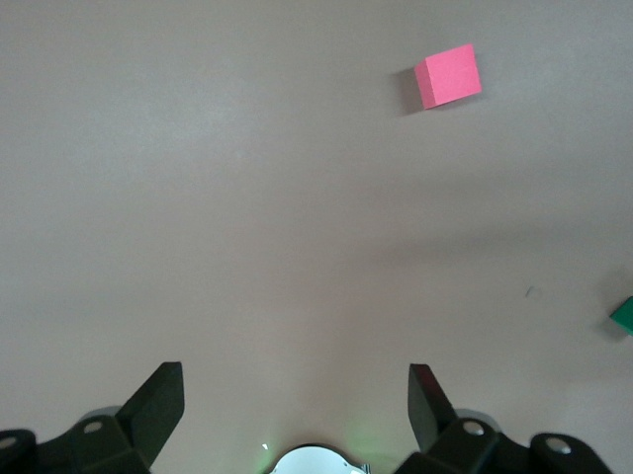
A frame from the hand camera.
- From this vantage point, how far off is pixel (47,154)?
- 0.562 meters
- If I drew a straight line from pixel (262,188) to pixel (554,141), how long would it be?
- 0.430 meters
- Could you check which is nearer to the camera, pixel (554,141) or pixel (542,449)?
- pixel (542,449)
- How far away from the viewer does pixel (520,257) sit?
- 0.593 meters
